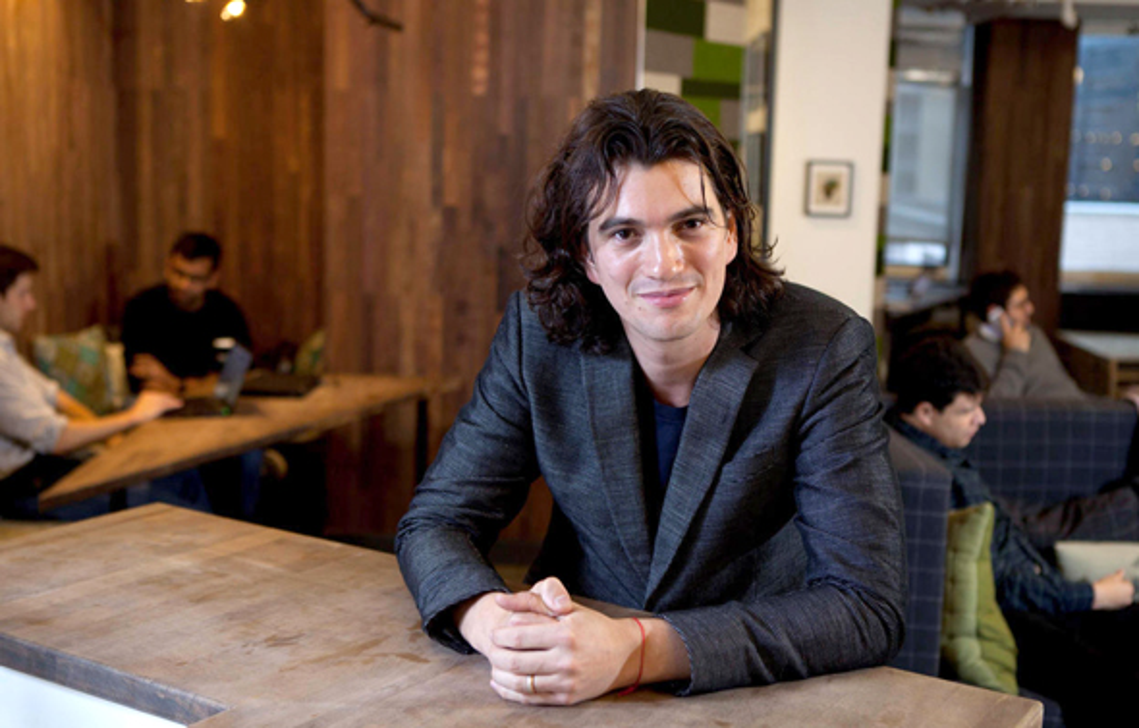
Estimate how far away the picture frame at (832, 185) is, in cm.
497.3
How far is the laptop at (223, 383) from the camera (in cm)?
385.4
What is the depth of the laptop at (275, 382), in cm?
420.7
